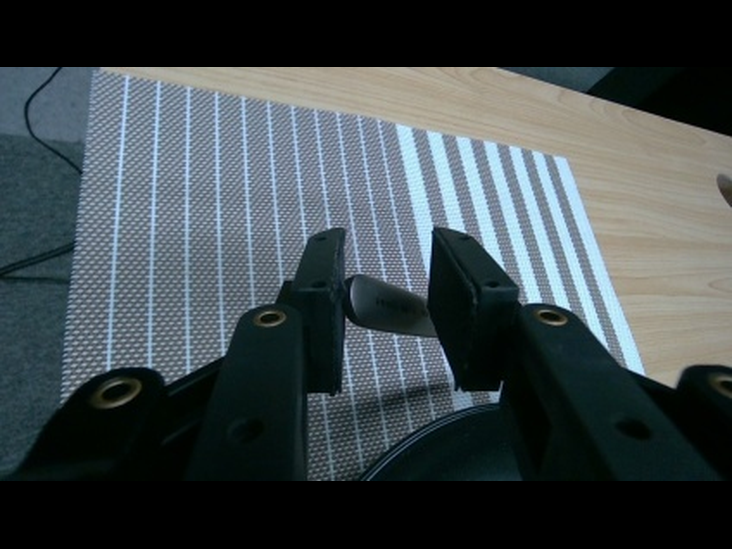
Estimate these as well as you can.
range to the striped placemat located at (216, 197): 16.9 centimeters
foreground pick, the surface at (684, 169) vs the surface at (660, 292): The surface at (660, 292)
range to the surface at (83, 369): 13.0 centimeters
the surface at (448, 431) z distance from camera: 14.7 centimeters
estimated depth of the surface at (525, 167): 26.4 centimeters
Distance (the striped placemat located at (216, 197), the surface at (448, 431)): 14.1 centimeters
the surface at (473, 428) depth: 15.3 centimeters
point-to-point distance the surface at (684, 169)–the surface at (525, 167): 22.4 centimeters
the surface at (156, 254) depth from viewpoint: 15.2 centimeters
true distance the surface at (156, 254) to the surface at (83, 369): 4.9 centimeters
